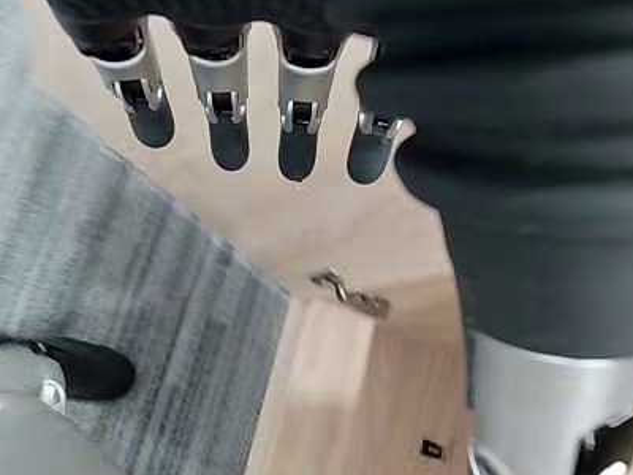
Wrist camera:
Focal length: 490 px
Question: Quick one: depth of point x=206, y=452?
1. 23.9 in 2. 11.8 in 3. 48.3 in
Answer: 1

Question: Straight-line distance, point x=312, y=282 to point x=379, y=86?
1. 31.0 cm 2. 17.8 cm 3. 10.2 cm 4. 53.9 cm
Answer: 4

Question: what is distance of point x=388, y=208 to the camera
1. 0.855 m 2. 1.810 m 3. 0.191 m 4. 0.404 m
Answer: 4

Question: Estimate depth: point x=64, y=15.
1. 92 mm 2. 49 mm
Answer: 1

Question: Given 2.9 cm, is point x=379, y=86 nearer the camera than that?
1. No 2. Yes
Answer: 1

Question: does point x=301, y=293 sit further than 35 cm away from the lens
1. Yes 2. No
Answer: 1

